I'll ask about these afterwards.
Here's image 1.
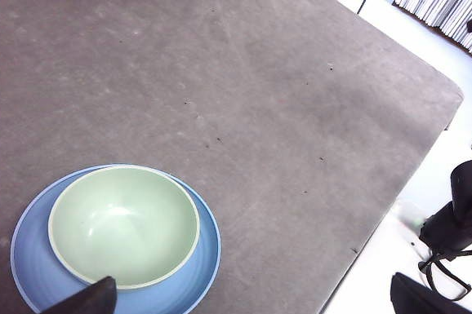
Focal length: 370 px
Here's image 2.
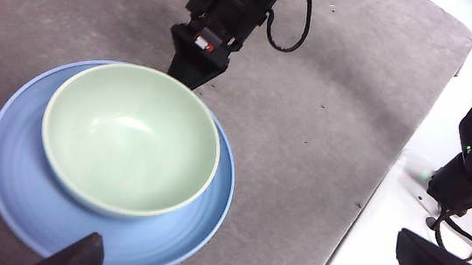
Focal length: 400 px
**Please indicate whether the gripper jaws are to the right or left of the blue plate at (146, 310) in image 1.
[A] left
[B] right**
[B]

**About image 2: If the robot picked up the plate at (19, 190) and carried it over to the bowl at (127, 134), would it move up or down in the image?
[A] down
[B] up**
[B]

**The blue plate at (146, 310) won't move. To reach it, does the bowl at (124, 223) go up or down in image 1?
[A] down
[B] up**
[A]

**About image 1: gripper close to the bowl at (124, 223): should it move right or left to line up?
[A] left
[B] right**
[A]

